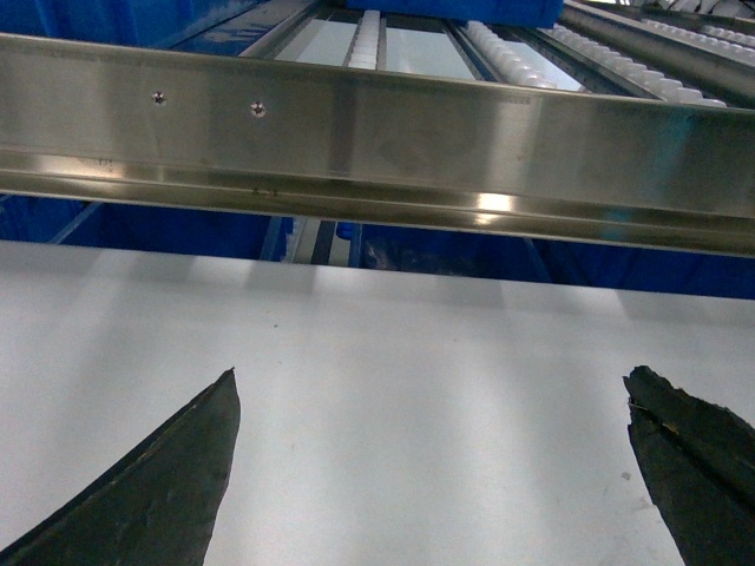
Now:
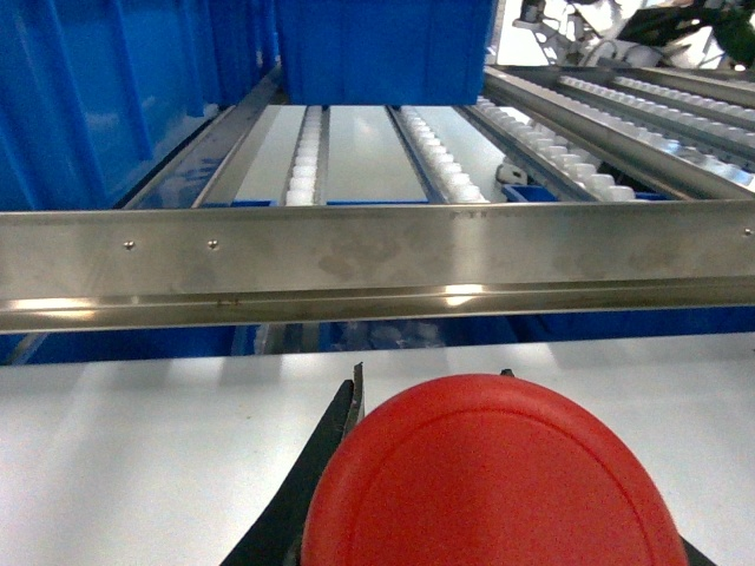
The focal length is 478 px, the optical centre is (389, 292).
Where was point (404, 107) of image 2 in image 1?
[471, 23]
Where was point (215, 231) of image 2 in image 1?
[262, 91]
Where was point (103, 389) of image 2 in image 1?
[119, 277]
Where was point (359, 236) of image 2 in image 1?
[432, 118]
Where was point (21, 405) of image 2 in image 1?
[31, 283]
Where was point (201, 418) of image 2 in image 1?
[223, 320]
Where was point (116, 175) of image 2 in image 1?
[150, 22]
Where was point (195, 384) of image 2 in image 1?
[219, 285]
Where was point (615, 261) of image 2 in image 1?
[730, 190]
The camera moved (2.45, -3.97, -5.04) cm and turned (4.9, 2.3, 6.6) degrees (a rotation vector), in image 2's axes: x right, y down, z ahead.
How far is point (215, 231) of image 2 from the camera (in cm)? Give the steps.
Same point in image 1: (262, 91)
Lens distortion: small
Without the rotation = (262, 91) rotated by (-4.9, -2.3, -6.6) degrees = (226, 152)
Disparity in y = 152 - 231 = -79 px
Pixels from centre = 152 - 292 = -140 px
Depth = (focal length * move down - pixels from centre * move ahead) / disparity = (478 * (-3.97) - (-140) * (-5.04)) / (-79) = (-1897.66 - 705.6) / (-79) = -2603.26 / (-79) = 33.0 cm
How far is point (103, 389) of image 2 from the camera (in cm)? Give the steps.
Same point in image 1: (119, 277)
Lens distortion: small
Without the rotation = (119, 277) rotated by (-4.9, -2.3, -6.6) degrees = (94, 351)
Disparity in y = 351 - 389 = -38 px
Pixels from centre = 351 - 292 = 59 px
Depth = (focal length * move down - pixels from centre * move ahead) / disparity = (478 * (-3.97) - 59 * (-5.04)) / (-38) = (-1897.66 - (-297.36)) / (-38) = -1600.3 / (-38) = 42.1 cm
